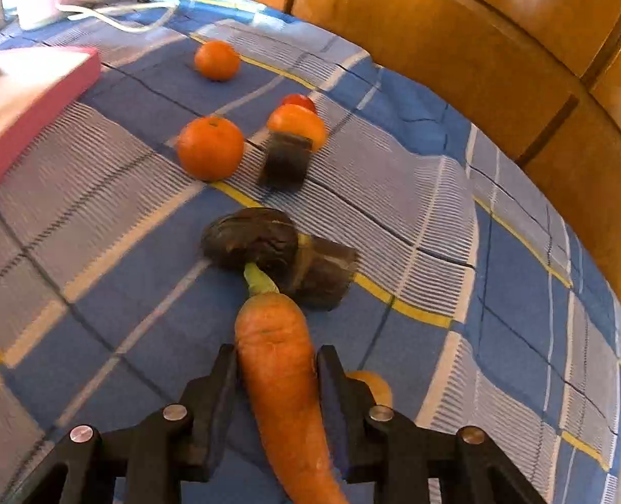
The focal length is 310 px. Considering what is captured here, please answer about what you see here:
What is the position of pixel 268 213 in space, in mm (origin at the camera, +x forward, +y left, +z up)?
(137, 18, 17)

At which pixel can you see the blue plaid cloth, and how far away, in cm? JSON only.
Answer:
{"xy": [462, 230], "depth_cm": 20.2}

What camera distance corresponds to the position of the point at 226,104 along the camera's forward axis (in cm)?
22.2

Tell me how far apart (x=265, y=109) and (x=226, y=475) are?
24.3cm

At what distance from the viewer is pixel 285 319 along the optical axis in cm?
11.2

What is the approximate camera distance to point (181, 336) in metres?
0.123

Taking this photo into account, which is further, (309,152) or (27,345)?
(309,152)

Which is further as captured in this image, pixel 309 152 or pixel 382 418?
pixel 309 152

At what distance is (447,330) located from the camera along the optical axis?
6.18 inches

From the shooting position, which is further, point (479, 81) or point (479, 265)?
point (479, 81)

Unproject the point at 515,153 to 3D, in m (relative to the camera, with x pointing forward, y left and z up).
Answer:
(0.352, -0.287, 0.139)

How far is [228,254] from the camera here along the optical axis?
0.132 metres

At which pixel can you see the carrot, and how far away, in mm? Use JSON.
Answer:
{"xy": [286, 398], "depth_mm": 102}

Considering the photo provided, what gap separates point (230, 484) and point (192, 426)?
0.173 feet

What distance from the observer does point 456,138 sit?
11.60 inches

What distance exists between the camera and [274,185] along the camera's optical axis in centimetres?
17.9

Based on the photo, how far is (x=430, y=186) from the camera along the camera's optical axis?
0.768 ft

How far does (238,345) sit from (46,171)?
163 mm

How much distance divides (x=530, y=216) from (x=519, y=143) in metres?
0.130
